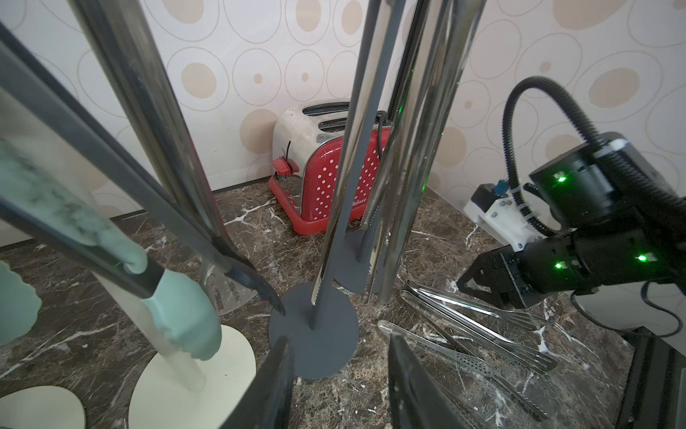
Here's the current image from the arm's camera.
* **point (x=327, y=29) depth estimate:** 52.3 cm
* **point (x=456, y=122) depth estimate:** 64.8 cm
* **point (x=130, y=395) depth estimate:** 28.7 cm
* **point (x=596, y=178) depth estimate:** 21.0 cm
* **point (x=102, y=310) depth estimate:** 34.7 cm
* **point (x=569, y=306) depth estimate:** 47.8 cm
